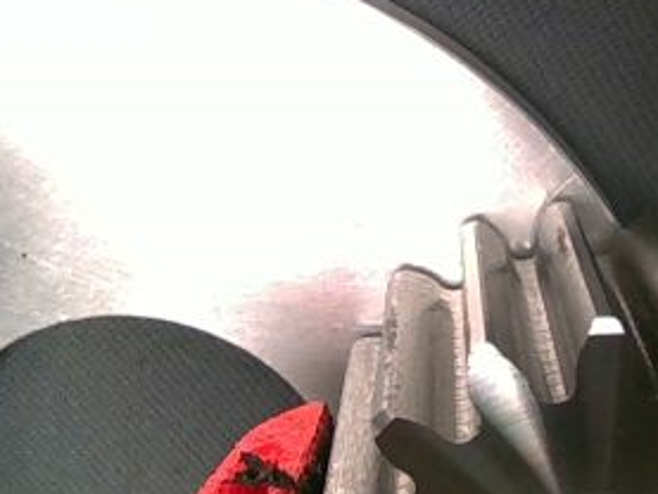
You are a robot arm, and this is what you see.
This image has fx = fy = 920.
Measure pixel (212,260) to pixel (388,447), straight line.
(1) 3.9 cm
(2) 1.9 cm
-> (1) 3.9 cm
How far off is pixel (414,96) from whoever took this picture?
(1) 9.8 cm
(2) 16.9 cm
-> (1) 9.8 cm
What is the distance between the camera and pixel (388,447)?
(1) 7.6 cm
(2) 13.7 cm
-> (1) 7.6 cm
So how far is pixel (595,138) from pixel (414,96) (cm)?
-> 2.3 cm
